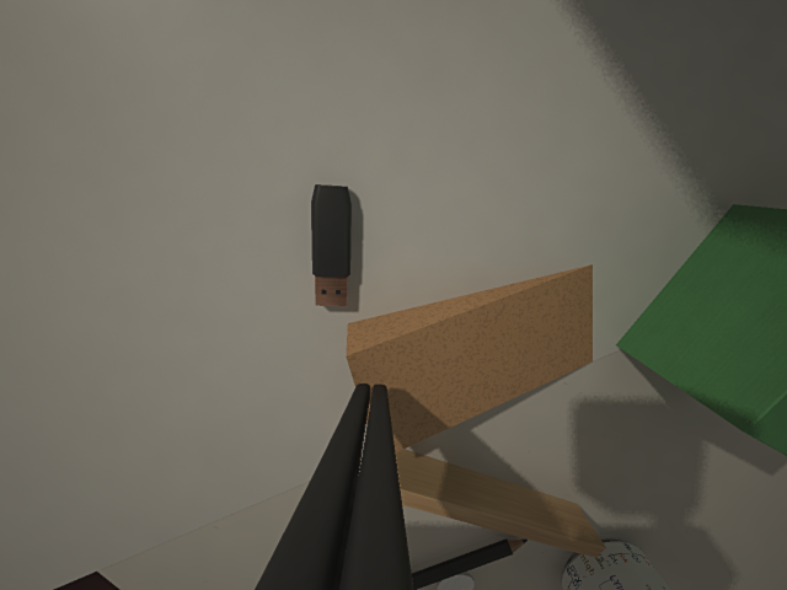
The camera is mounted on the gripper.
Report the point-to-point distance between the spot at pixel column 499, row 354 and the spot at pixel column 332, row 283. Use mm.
73 millimeters
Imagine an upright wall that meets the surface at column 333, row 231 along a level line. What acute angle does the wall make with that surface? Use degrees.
90°
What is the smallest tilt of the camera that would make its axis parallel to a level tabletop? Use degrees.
69°
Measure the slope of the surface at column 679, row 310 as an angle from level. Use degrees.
90°
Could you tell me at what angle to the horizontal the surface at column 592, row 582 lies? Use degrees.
90°
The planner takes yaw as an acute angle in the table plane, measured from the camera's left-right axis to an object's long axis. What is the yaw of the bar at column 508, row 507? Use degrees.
27°
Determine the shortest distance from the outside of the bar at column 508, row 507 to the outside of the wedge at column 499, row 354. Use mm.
21 millimeters
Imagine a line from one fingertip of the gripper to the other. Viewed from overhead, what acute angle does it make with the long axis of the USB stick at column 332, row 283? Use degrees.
87°
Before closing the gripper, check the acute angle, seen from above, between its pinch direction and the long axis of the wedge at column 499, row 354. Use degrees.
13°
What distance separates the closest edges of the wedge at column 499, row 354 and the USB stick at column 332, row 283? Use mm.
10 millimeters
